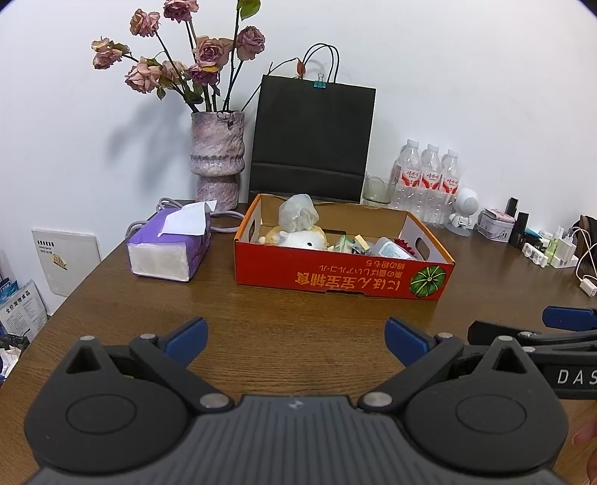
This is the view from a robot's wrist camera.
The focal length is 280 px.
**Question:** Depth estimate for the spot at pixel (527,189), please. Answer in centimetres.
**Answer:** 68.7cm.

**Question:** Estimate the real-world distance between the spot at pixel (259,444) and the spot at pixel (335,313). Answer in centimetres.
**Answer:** 32.6cm.

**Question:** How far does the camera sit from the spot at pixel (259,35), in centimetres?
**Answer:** 41.1cm.

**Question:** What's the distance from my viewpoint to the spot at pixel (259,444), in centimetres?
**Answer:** 4.5cm.

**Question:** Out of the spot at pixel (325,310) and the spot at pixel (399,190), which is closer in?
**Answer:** The spot at pixel (325,310).

